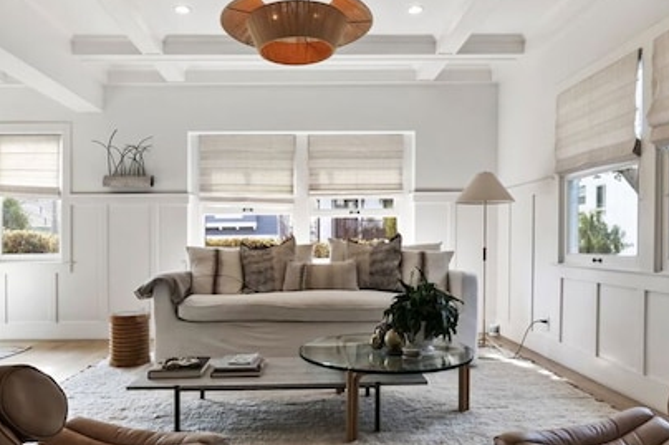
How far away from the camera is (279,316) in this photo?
387 centimetres

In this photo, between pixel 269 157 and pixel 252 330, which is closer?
pixel 252 330

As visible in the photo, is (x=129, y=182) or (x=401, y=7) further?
(x=129, y=182)

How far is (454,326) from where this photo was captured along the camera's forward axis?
2.75m

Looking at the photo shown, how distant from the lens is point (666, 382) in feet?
9.48

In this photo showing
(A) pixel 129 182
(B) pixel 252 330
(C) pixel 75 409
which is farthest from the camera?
(A) pixel 129 182

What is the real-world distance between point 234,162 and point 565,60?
3.26 metres

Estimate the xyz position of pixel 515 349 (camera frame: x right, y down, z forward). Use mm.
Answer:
(1623, 1146, 4607)

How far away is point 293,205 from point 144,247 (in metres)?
1.57

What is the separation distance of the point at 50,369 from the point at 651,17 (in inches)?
188

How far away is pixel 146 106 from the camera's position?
216 inches

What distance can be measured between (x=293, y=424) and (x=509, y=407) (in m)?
1.26

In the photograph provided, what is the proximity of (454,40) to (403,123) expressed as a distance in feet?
4.20

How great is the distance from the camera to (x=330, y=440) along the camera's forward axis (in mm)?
2535

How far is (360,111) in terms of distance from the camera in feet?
18.1

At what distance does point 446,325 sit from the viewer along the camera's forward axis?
272 centimetres

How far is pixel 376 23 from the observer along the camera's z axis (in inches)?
174

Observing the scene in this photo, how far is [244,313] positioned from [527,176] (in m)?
2.84

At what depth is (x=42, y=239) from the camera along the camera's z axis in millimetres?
5461

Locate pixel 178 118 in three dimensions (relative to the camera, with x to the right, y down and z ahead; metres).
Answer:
(-1.59, -1.05, 5.48)

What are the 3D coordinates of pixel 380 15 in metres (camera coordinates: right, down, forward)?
(0.36, -1.60, 4.22)

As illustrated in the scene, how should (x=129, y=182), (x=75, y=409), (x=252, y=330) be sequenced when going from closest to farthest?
(x=75, y=409)
(x=252, y=330)
(x=129, y=182)

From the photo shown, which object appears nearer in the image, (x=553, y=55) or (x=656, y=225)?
(x=656, y=225)
